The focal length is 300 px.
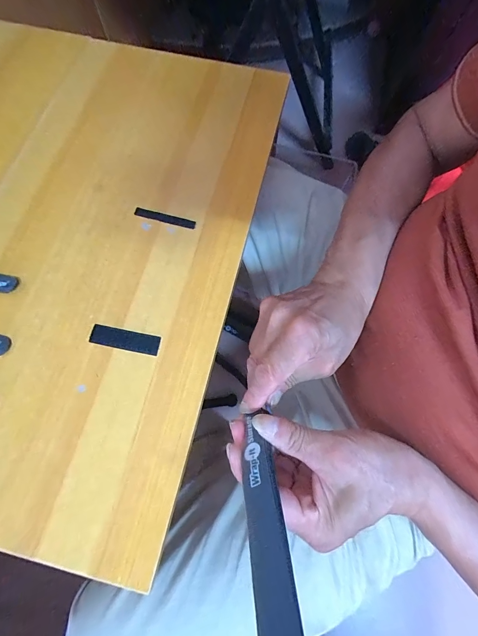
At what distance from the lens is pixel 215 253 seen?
0.328m

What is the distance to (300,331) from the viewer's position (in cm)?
21.6

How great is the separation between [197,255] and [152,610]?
31.8cm

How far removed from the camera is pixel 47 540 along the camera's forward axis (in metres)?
0.255

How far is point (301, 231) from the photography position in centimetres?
40.5

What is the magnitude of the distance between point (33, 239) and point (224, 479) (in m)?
0.348

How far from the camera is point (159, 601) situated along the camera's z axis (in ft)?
0.854

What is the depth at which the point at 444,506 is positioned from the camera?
202 millimetres

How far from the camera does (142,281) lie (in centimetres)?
31.8

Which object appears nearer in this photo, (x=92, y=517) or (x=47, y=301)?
(x=92, y=517)

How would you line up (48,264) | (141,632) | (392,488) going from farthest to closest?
(48,264), (141,632), (392,488)

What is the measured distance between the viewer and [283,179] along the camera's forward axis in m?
0.398

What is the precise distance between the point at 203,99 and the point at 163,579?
0.559 m

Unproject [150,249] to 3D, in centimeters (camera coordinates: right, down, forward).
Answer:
(-9.8, -7.6, 33.0)

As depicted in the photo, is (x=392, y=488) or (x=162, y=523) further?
(x=162, y=523)

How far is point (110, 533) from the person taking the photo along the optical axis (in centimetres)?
25.8

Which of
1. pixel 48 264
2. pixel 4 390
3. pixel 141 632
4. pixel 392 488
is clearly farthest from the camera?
pixel 48 264

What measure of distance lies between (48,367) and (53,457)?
0.081 meters

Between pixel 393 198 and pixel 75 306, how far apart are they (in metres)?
0.339

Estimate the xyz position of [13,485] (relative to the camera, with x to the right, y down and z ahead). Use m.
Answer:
(-0.195, 0.144, 0.268)

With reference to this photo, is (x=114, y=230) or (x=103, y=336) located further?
(x=114, y=230)

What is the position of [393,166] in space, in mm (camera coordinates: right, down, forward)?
(160, -157, 303)

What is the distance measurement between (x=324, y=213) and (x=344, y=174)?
61.1cm
